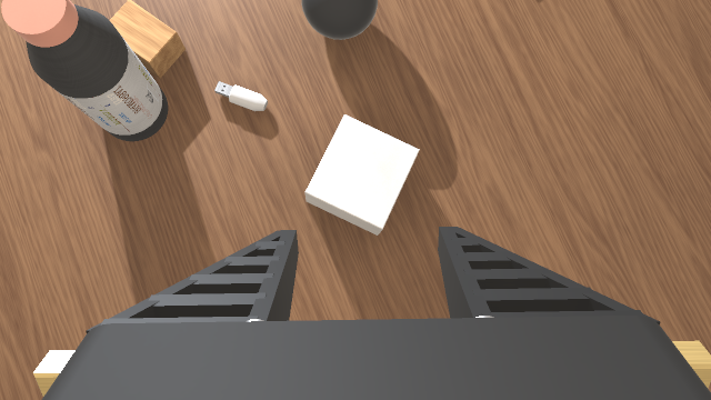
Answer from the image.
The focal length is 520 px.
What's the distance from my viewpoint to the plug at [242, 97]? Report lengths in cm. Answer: 38.2
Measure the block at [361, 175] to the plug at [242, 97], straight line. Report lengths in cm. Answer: 10.9
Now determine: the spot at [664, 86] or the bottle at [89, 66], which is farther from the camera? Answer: spot at [664, 86]
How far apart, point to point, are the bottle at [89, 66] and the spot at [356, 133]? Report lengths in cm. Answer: 16.7
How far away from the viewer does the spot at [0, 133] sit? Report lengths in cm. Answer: 37.7
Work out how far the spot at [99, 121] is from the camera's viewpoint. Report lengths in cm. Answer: 34.2
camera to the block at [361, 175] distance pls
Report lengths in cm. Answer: 35.5
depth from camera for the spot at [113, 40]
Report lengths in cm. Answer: 29.1
